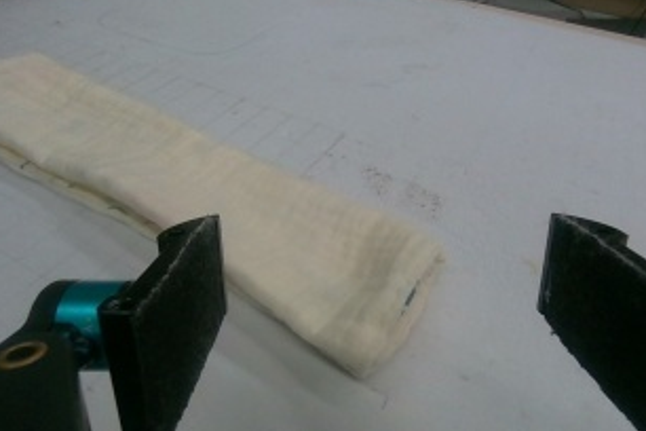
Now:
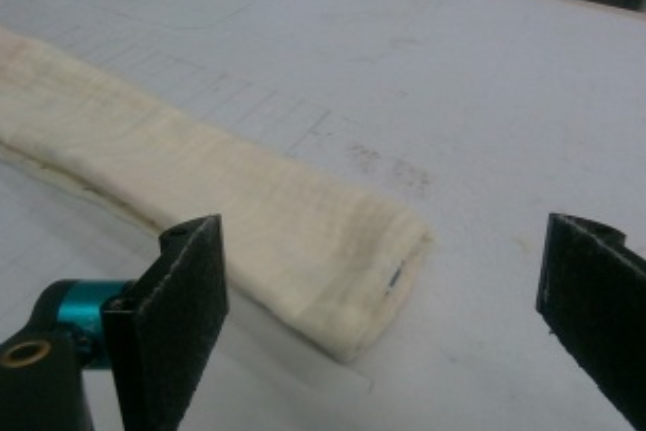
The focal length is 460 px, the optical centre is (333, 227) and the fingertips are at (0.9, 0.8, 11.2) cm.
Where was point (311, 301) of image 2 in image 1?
[330, 319]
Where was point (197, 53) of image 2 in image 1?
[216, 78]
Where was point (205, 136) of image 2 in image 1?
[226, 158]
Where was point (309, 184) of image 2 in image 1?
[325, 206]
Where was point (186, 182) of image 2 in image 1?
[208, 202]
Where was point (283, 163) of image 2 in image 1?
[300, 185]
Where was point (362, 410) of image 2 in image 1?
[376, 426]
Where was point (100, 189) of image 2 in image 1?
[126, 207]
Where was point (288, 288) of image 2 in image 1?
[307, 306]
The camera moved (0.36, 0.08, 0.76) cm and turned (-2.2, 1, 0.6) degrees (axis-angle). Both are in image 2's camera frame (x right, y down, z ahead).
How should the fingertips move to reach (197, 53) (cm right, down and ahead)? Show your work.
Same point in image 1: (216, 78)
Lens distortion: small
With the camera's turn undone = (216, 78) rotated by (2.2, -1, -0.6) degrees = (204, 59)
Parallax in x = 204 − 197 = 7 px, too small to triangulate
Estimated depth ≈ 31.3 cm
Right of the camera ≈ -9.4 cm
Down from the camera ≈ -11.9 cm
From the fingertips = (right, down, depth) − fingertips = (-9.4, -11.9, 31.3) − (0.9, 0.8, 11.2) = (-10.3, -12.7, 20.1) cm
Would the fingertips close on that exact spot? no
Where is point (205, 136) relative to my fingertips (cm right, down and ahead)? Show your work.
Same point in image 1: (226, 158)
Lens distortion: small
With the camera's turn undone = (226, 158) rotated by (2.2, -1, -0.6) degrees = (216, 141)
Parallax in x = 216 − 205 = 11 px
Pixels from centre = 216 − 333 = -117 px
Depth = (focal length × move right − pixels from centre × move ahead) / parallax = (460 × 0.36 − (-117) × 0.76) / 11 = (165.6 − (-88.92)) / 11 = 254.52 / 11 = 23.1 cm
Right of the camera = (x − centre x) × depth / focal length = (205 − 333) × 23.1 / 460 = -6.4 cm
Down from the camera = (y − centre y) × depth / focal length = (136 − 227) × 23.1 / 460 = -4.6 cm
From the fingertips = (right, down, depth) − fingertips = (-6.4, -4.6, 23.1) − (0.9, 0.8, 11.2) = (-7.3, -5.4, 11.9) cm
Would the fingertips close on that exact spot? no
